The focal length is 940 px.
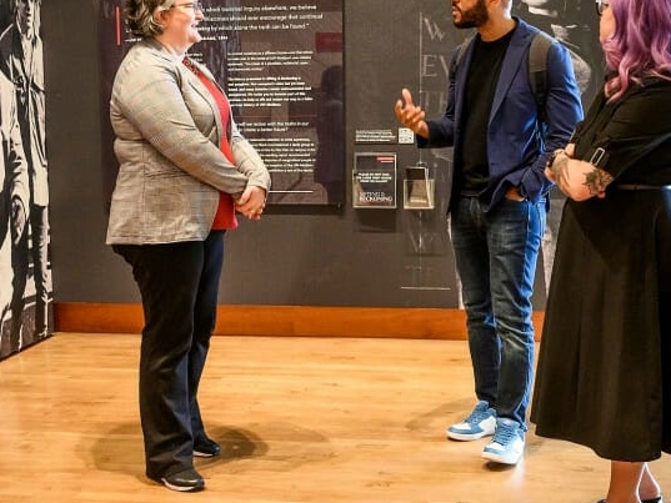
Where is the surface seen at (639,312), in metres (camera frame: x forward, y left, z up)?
(2.44, -0.77, -0.15)

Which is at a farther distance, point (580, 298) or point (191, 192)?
point (191, 192)

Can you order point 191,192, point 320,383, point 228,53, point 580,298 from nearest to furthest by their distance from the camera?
1. point 580,298
2. point 191,192
3. point 320,383
4. point 228,53

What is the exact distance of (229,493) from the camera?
3086 mm

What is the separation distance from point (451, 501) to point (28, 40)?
11.7 ft

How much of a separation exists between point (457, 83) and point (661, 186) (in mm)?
1155

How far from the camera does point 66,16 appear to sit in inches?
209

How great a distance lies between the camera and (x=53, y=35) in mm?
5333

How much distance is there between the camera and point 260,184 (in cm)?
312

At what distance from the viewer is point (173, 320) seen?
302 cm

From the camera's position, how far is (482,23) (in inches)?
131

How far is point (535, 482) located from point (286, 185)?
256cm

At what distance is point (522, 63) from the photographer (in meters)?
3.25

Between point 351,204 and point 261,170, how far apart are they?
214 centimetres

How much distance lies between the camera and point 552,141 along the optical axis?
3246 mm

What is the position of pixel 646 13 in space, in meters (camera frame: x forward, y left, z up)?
(2.36, -0.77, 0.59)

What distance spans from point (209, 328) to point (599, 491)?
1394mm

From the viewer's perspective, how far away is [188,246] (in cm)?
300

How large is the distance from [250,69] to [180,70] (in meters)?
2.28

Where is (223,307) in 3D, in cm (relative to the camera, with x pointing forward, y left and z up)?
(545, 65, -32)

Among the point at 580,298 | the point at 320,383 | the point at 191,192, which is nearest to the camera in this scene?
the point at 580,298

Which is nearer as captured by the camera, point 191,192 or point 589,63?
point 191,192

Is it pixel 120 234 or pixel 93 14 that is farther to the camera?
pixel 93 14
